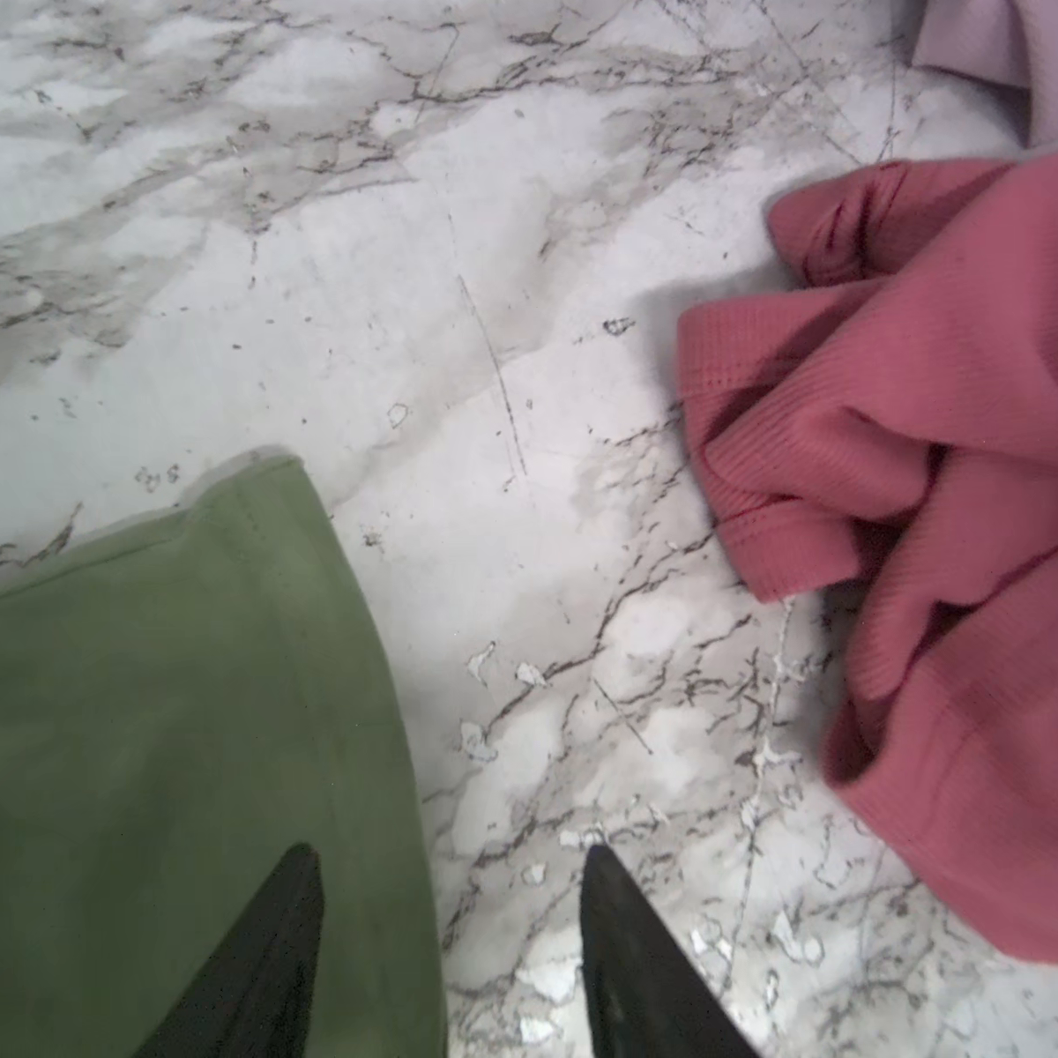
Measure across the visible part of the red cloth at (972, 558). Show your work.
Actual span ≈ 16.2 cm
Opposite edges: (972, 161), (972, 924)
Span in the image = 924 - 161 = 763 px
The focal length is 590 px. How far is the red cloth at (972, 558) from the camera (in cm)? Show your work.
Depth = focal length * actual span / span in the image = 590 * 16.2 / 763 = 12.5 cm
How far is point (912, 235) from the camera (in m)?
0.143
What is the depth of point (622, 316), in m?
0.159
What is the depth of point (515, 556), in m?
0.142
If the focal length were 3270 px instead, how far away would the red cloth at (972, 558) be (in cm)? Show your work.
Depth = focal length * actual span / span in the image = 3270 * 16.2 / 763 = 69.4 cm
